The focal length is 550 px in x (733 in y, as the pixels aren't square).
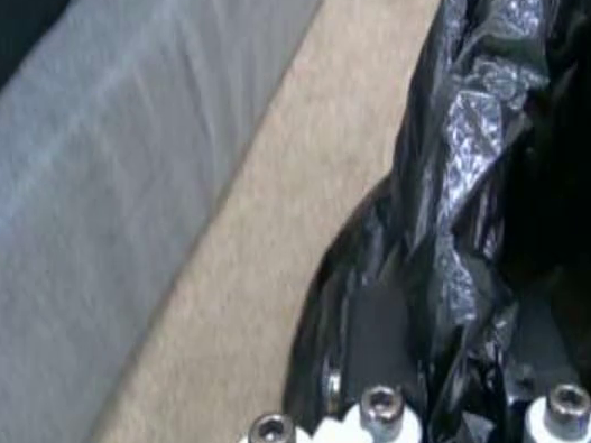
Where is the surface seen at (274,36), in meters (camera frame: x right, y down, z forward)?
(-0.017, -0.129, 0.534)

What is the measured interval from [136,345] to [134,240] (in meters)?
0.080

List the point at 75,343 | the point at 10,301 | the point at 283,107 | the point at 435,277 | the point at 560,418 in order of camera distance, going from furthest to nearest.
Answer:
the point at 283,107, the point at 75,343, the point at 10,301, the point at 435,277, the point at 560,418

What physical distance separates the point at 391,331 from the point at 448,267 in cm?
1.5

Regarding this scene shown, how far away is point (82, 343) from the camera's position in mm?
392

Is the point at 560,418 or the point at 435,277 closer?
the point at 560,418

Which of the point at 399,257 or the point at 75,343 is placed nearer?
the point at 399,257

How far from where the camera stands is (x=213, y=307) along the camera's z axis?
48.8cm

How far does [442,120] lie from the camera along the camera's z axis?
11.8 cm

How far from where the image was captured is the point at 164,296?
18.85 inches

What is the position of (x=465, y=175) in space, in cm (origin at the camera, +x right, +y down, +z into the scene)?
(3.5, -0.7, 11.1)

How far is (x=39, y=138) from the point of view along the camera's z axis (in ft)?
1.071

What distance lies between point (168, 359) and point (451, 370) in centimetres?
40.1

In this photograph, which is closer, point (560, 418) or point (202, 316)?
point (560, 418)

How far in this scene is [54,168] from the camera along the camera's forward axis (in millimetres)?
327

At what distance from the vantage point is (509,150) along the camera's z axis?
4.43 inches

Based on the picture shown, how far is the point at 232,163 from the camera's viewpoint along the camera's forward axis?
0.527 meters

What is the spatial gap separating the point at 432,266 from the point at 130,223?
1.074 ft

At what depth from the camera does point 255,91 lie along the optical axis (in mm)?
531

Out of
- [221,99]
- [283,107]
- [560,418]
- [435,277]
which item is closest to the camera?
[560,418]

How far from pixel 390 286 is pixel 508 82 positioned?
0.044m

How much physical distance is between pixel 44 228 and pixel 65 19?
0.303ft

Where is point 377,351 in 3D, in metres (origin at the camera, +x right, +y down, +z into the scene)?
(0.016, 0.019, 0.102)
